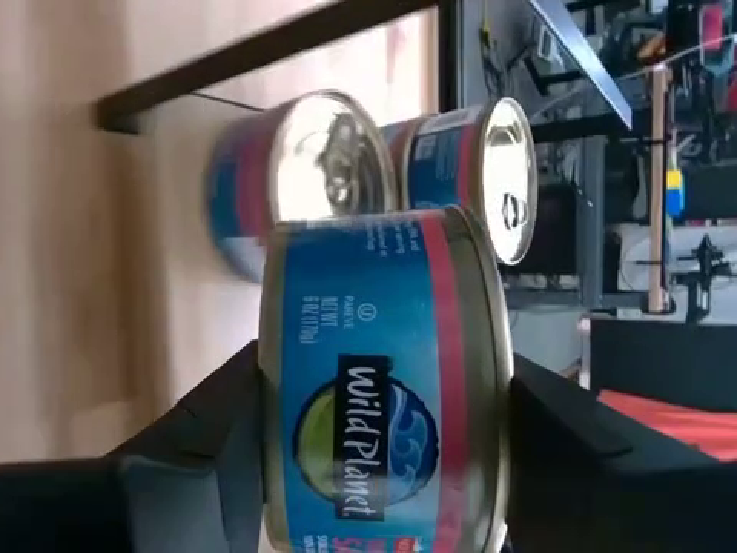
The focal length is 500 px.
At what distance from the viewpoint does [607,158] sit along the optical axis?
3178 millimetres

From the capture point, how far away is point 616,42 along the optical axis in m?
3.553

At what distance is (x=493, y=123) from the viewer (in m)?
0.249

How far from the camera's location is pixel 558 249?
2.878 m

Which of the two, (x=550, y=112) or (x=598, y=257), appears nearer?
(x=598, y=257)

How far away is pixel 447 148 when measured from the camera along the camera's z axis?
0.249 metres

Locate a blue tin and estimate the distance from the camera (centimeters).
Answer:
(383, 383), 8.6 centimeters

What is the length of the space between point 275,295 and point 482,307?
0.038m

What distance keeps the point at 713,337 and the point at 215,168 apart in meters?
4.597

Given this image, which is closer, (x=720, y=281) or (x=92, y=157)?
(x=92, y=157)

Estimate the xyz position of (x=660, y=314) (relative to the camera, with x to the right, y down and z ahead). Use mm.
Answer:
(1705, 220, 3033)

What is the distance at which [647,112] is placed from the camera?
2.980 metres

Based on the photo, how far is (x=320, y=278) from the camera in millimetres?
93

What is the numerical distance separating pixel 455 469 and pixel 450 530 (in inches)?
0.48

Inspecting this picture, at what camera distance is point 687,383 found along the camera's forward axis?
13.763ft

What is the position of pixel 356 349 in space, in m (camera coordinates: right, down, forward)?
(-0.002, 0.013, 0.087)

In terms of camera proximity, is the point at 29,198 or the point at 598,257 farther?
the point at 598,257

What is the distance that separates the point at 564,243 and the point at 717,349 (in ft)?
6.746
